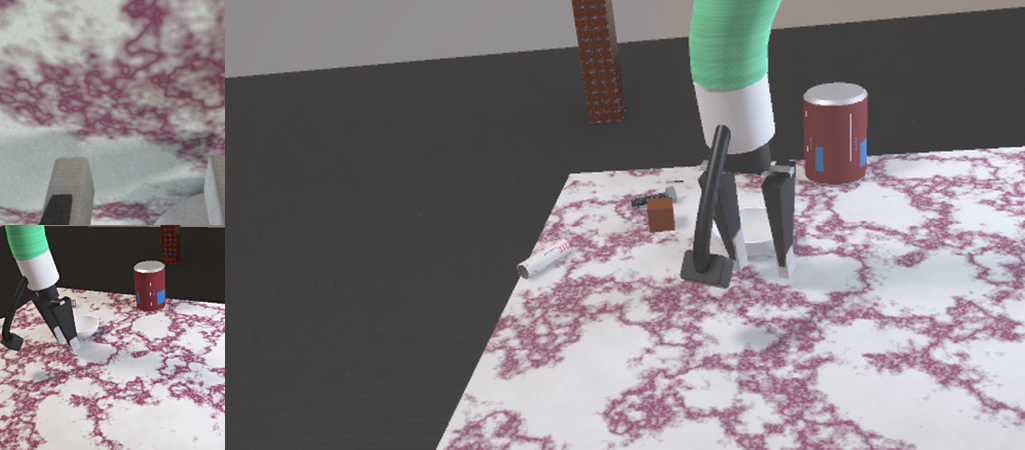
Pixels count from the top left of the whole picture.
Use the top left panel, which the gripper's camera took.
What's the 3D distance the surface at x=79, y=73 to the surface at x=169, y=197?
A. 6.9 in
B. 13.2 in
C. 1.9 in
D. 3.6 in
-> D
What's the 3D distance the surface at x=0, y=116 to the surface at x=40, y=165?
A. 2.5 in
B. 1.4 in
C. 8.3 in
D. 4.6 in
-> B
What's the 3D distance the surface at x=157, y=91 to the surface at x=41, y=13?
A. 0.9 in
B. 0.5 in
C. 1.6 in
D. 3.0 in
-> C
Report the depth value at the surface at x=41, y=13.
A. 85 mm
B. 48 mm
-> A
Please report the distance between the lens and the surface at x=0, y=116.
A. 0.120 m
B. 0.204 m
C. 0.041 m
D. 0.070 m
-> A
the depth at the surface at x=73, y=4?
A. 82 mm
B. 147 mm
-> A
